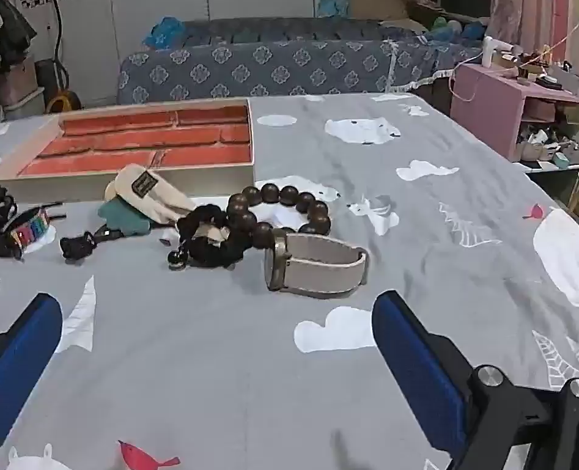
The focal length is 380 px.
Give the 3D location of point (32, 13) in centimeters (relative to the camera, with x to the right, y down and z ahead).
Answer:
(-238.7, -210.6, 252.1)

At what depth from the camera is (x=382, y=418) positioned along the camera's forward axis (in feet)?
0.624

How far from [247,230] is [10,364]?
10.04 inches

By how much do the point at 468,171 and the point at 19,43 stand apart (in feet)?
9.129

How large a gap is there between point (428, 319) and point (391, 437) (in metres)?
0.092

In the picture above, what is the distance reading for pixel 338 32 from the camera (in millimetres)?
2680

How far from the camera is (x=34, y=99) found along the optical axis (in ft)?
8.198

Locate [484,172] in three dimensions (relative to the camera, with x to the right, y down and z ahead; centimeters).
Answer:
(24.3, -6.7, 41.7)

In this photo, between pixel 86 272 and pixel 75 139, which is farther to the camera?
pixel 75 139

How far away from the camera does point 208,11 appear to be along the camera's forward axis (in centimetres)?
299.5

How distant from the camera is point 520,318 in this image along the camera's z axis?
24.2 centimetres

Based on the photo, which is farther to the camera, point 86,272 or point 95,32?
point 95,32

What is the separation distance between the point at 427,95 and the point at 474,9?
62.05 inches

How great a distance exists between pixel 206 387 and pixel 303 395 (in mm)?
55

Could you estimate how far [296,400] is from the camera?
199mm

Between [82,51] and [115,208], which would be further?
[82,51]

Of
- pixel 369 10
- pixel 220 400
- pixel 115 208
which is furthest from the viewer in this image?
pixel 369 10

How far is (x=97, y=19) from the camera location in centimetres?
276.8

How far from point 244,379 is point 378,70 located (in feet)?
5.686

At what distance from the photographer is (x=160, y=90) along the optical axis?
58.49 inches

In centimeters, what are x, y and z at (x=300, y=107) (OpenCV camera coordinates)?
(2.3, -21.2, 61.0)

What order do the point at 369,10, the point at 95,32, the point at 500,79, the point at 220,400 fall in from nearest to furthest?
the point at 220,400 → the point at 500,79 → the point at 95,32 → the point at 369,10

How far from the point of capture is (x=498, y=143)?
5.069 ft
